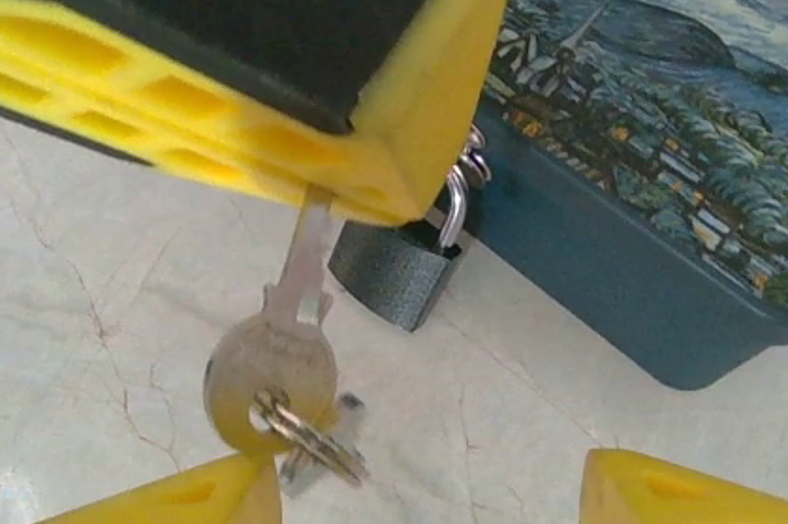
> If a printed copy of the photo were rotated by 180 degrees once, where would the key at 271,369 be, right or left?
right
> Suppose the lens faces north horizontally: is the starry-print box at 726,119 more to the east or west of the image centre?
east
